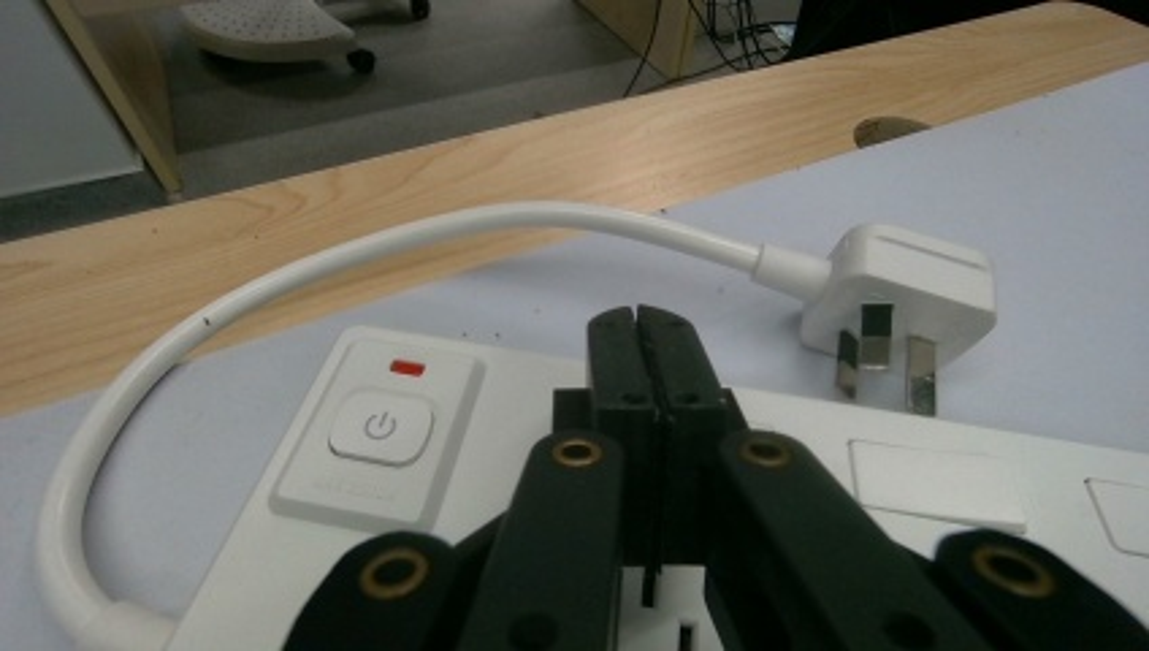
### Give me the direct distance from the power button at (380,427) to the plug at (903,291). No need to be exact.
Between the power button at (380,427) and the plug at (903,291), the distance is 11 centimeters.

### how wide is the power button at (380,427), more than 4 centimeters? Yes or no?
No

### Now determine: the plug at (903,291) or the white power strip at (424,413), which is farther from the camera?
Seen from the camera, of the plug at (903,291) and the white power strip at (424,413) the further one is the plug.

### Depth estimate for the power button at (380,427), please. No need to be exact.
In camera coordinates, the power button at (380,427) has a depth of 11 centimeters.

